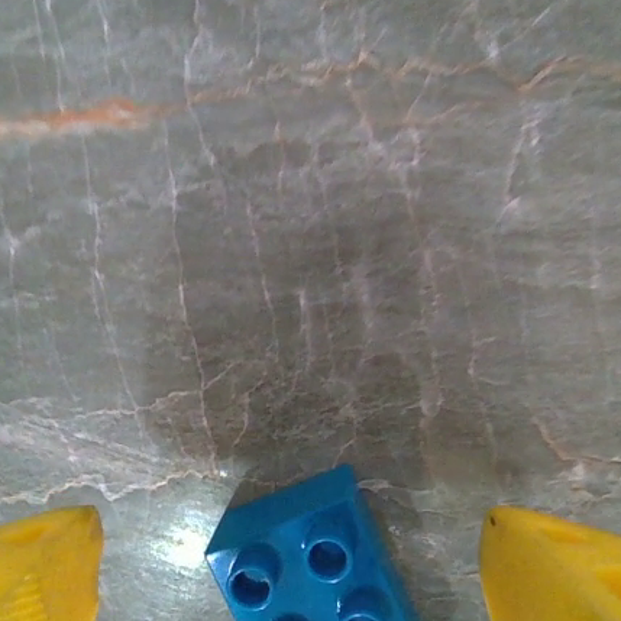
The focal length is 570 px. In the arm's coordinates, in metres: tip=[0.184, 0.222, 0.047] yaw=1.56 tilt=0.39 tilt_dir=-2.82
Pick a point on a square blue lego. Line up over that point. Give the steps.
Square blue lego: at (298, 558)
Going straight down, the gripper lands at: (306, 480)
Gap right in the picture: about 0.000 m
Gap up in the picture: about -0.012 m
Picture right, in the arm's axes = (cos(yaw), sin(yaw)) = (cos(1.56), sin(1.56)) = (0.011, 1.000)
Picture up, in the arm's axes = (-sin(yaw), cos(yaw)) = (-1.000, 0.011)
Move = gap right * picture right + gap up * picture up = 0.000 * (0.011, 1.000) + (-0.012) * (-1.000, 0.011) = (0.012, 0.000) m
Goal = tip + move = (0.184, 0.222) + (0.012, 0.000) = (0.196, 0.222) m
Length of the move = sqrt(0.012^2 + 0.000^2) = 0.012 m
Lined up already (within 0.02 m)? 0.012 < 0.02, so yes
